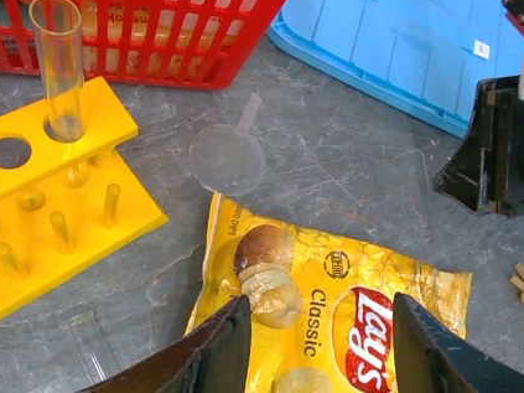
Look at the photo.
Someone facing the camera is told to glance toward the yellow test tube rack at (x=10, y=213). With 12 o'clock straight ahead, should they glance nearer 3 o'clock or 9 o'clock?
3 o'clock

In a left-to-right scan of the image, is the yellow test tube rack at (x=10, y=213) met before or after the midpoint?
Before

